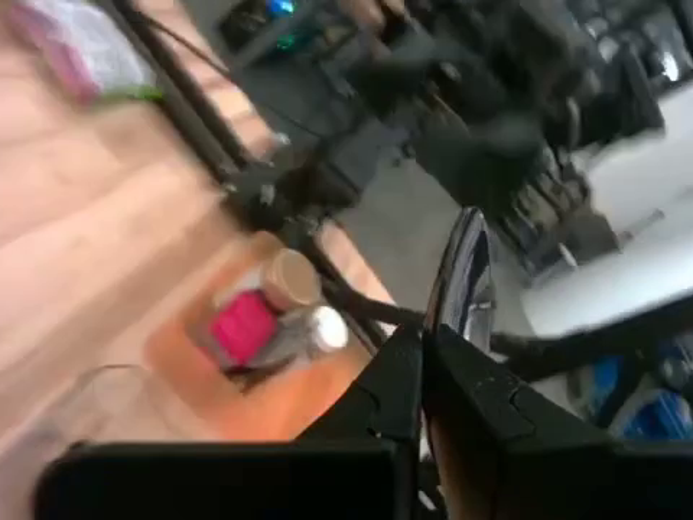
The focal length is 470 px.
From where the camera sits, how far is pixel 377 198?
10.336 feet

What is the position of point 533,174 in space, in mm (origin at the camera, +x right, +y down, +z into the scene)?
(109, -50, 264)

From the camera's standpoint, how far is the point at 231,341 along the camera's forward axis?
16.04 inches

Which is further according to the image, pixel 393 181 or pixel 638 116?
pixel 393 181

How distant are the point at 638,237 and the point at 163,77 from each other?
4591 mm

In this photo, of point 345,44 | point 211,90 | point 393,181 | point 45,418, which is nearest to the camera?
point 45,418

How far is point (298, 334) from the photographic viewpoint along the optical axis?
1.539ft

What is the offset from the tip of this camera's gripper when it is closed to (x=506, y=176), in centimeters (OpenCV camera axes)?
(7.3, -6.8, 15.4)

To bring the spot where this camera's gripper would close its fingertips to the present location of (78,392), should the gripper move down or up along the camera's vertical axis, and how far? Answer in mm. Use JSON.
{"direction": "down", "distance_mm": 83}

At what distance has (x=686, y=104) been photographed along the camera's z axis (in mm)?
3855

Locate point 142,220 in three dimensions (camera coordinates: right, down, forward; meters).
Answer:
(-0.210, -0.041, 0.501)

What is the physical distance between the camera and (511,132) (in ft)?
0.859

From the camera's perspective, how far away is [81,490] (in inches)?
1.46

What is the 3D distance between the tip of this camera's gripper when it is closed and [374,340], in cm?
60.6

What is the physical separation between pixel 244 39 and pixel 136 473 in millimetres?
2746

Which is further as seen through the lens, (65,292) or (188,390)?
(188,390)

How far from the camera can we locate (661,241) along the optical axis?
403.5cm

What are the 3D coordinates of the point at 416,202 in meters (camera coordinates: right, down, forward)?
(0.565, -0.455, 3.714)

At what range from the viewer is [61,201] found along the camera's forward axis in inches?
17.29

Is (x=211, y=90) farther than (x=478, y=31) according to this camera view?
Yes

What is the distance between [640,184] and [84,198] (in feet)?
15.540

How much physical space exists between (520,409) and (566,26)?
284 millimetres

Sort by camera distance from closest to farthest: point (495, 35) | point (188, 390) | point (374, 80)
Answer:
point (374, 80) < point (495, 35) < point (188, 390)

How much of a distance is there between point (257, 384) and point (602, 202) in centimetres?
458.3

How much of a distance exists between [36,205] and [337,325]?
0.288m

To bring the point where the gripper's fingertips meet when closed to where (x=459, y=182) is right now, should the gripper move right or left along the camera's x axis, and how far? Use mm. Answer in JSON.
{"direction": "right", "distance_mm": 45}

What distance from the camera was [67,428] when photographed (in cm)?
36.1
